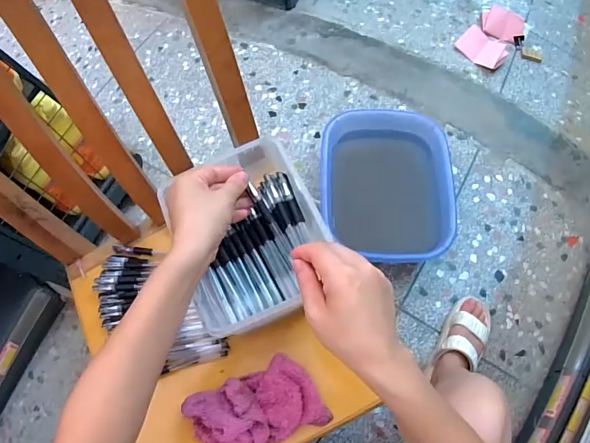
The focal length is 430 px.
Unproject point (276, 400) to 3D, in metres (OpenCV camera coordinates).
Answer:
(-0.020, 0.202, 0.452)

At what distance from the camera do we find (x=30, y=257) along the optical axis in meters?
0.696

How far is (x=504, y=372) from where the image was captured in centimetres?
82.3

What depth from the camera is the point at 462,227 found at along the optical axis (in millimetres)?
950

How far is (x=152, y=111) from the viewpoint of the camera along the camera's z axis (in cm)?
41.7

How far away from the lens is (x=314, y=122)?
1.064m

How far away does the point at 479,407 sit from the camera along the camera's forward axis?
396mm

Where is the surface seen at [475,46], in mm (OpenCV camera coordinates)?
(530, -517, 1090)

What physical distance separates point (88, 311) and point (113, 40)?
1.167 feet

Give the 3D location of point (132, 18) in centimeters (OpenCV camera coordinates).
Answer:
(-54.5, -71.9, 127.9)

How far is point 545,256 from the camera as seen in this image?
90.9cm

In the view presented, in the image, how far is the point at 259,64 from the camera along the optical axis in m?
1.149

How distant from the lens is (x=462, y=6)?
46.98 inches

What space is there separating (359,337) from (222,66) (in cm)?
32.1
